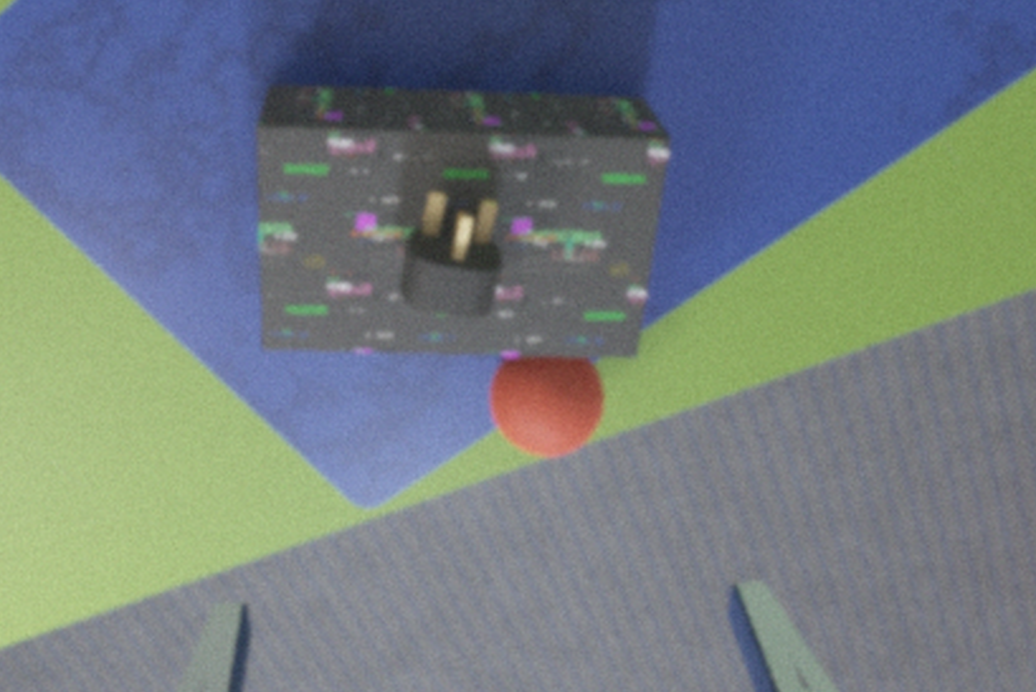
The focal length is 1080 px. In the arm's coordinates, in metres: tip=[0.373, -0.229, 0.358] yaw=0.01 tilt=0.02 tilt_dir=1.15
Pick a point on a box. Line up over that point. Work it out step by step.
Box: at (469, 150)
Spot straight below the gripper: (418, 9)
Error right in the picture ≈ 0.019 m
Error up in the picture ≈ -0.046 m
Picture right, in the arm's axes = (cos(yaw), sin(yaw)) = (cos(0.01), sin(0.01)) = (1.000, 0.010)
Picture up, in the arm's axes = (-sin(yaw), cos(yaw)) = (-0.010, 1.000)
Move = error right × picture right + error up × picture up = 0.019 × (1.000, 0.010) + (-0.046) × (-0.010, 1.000) = (0.019, -0.046) m
Goal = tip + move = (0.373, -0.229) + (0.019, -0.046) = (0.392, -0.275) m
Length of the move = √(0.019² + (-0.046)²) = 0.050 m
Lined up to begin with (within 0.02 m)? 0.050 ≥ 0.02, so no
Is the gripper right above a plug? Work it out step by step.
Plug: at (452, 262)
Spot straight below the gripper: (418, 9)
Error right in the picture ≈ 0.009 m
Error up in the picture ≈ -0.081 m
Picture right, in the arm's axes = (cos(yaw), sin(yaw)) = (cos(0.01), sin(0.01)) = (1.000, 0.010)
Picture up, in the arm's axes = (-sin(yaw), cos(yaw)) = (-0.010, 1.000)
Move = error right × picture right + error up × picture up = 0.009 × (1.000, 0.010) + (-0.081) × (-0.010, 1.000) = (0.010, -0.081) m
Goal = tip + move = (0.373, -0.229) + (0.010, -0.081) = (0.383, -0.310) m
Length of the move = √(0.010² + (-0.081)²) = 0.082 m
Lined up (within 0.02 m)? 0.082 ≥ 0.02, so no
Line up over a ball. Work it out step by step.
Ball: at (548, 401)
Spot straight below the gripper: (418, 9)
Error right in the picture ≈ 0.055 m
Error up in the picture ≈ -0.174 m
Picture right, in the arm's axes = (cos(yaw), sin(yaw)) = (cos(0.01), sin(0.01)) = (1.000, 0.010)
Picture up, in the arm's axes = (-sin(yaw), cos(yaw)) = (-0.010, 1.000)
Move = error right × picture right + error up × picture up = 0.055 × (1.000, 0.010) + (-0.174) × (-0.010, 1.000) = (0.057, -0.173) m
Goal = tip + move = (0.373, -0.229) + (0.057, -0.173) = (0.430, -0.402) m
Length of the move = √(0.057² + (-0.173)²) = 0.182 m
Lined up to begin with (within 0.02 m)? 0.182 ≥ 0.02, so no
